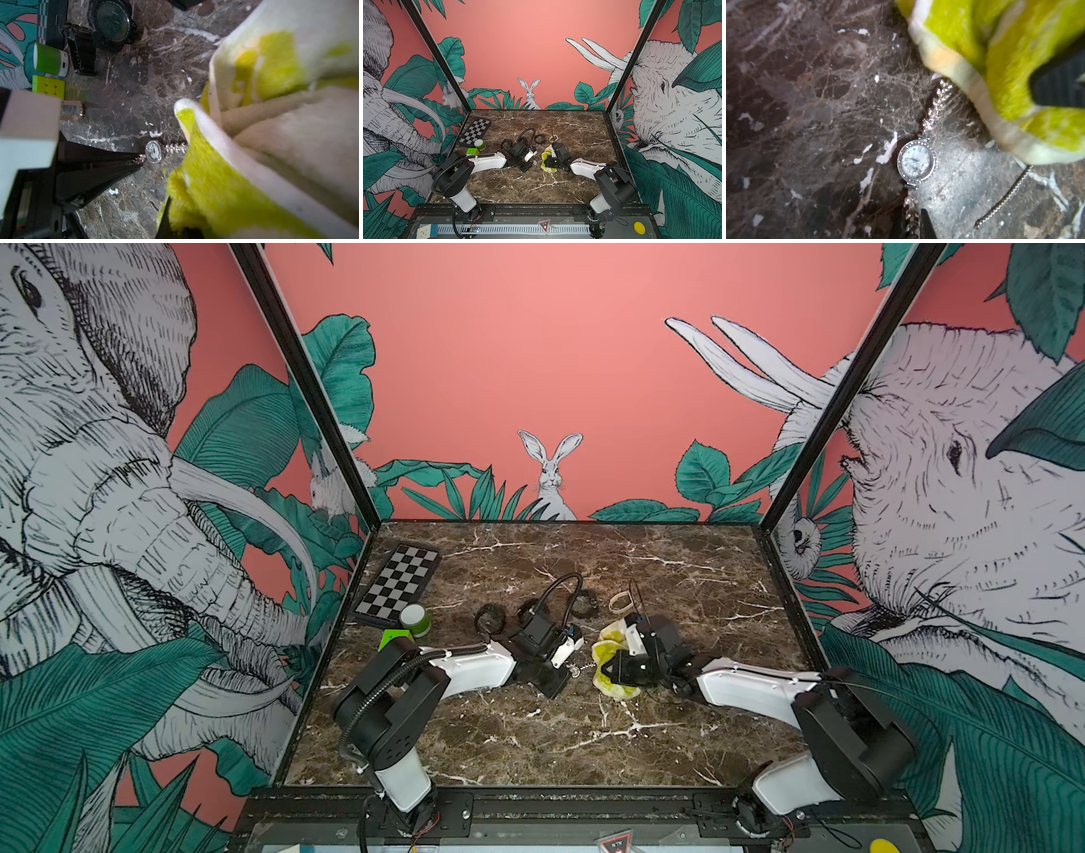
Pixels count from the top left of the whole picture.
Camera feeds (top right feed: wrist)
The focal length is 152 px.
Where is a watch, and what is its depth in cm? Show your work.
Location: (917, 161)
Edges: (897, 161), (936, 169)
Apparent span = sqrt((936 - 897)^2 + (169 - 161)^2) = 40 px
True span ≈ 2.6 cm
Distance = focal length * true span / apparent span = 152 * 2.6 / 40 = 9.9 cm
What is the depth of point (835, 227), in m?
0.091
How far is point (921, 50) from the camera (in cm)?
9.2
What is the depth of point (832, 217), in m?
0.091
